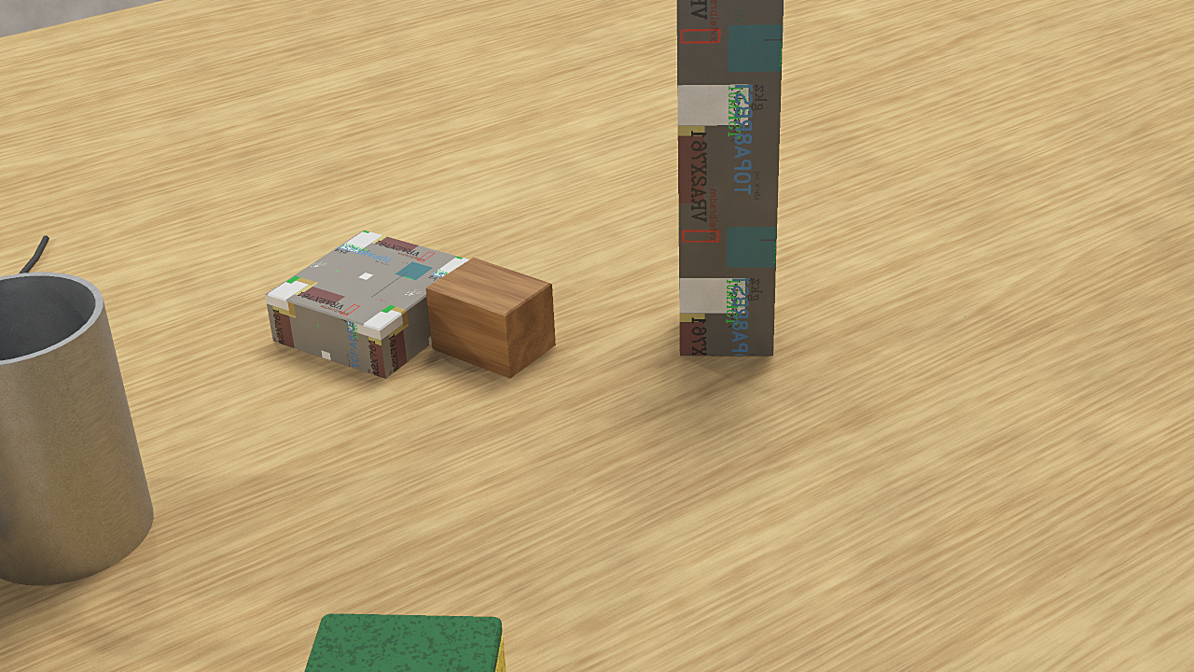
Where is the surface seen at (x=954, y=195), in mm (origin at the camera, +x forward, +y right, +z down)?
(913, 214, -84)

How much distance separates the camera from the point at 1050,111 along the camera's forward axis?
1.012m

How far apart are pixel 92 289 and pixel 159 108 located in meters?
0.475

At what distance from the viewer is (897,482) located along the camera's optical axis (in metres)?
0.677

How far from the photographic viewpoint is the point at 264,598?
0.626m

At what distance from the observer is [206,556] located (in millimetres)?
650

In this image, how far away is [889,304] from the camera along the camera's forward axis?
2.650 ft

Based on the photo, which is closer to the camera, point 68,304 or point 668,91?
point 68,304

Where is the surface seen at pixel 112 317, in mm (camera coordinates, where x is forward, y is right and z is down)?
(825, -262, -10)

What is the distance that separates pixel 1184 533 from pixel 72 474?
46.0 centimetres

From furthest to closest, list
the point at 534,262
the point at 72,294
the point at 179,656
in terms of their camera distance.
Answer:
the point at 534,262, the point at 72,294, the point at 179,656

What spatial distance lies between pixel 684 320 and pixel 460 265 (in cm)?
12.5

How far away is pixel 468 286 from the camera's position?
0.764 metres

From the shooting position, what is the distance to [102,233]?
911 mm

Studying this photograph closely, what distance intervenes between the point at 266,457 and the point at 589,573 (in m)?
0.175

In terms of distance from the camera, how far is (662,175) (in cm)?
95.0

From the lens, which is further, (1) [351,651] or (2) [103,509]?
(2) [103,509]
